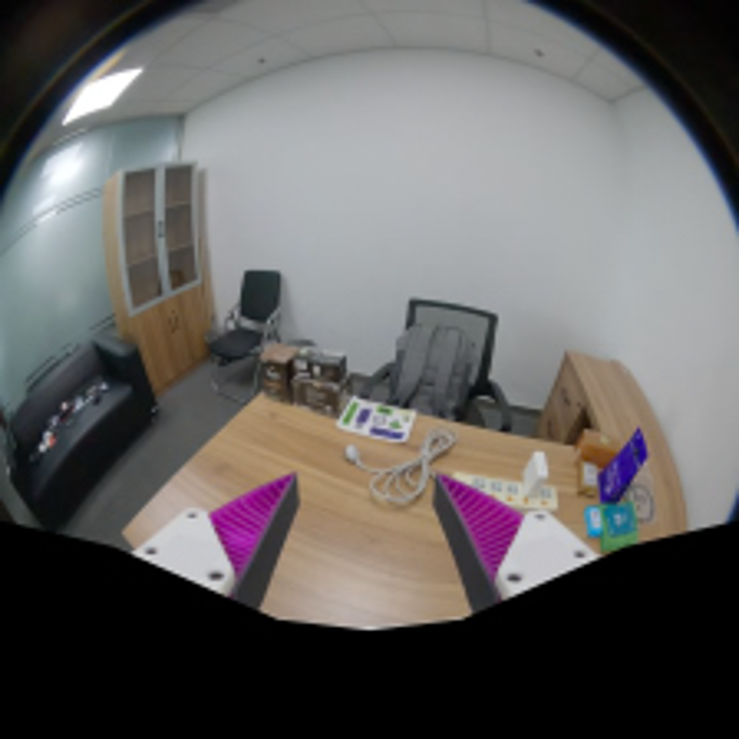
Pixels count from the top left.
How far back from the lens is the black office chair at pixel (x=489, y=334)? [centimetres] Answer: 118.6
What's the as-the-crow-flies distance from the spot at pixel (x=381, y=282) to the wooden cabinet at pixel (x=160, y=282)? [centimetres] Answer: 162.3
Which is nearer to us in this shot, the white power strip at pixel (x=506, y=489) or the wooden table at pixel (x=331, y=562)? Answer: wooden table
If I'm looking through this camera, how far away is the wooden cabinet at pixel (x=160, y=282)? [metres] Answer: 1.629
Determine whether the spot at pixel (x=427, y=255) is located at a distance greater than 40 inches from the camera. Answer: Yes
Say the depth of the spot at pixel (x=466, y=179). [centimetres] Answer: 128.8
